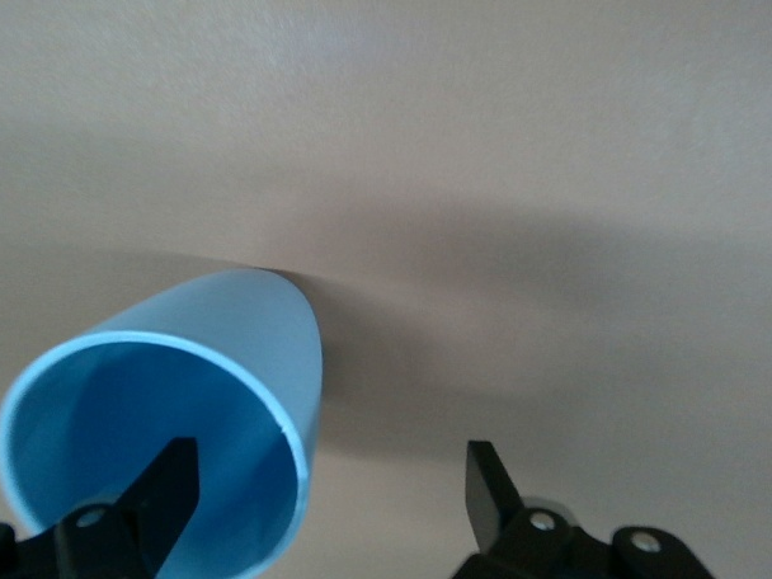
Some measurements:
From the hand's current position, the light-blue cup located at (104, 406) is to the left.
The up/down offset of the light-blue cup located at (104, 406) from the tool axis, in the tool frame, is 1.8 centimetres up.
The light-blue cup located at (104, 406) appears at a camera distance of 15.9 centimetres.
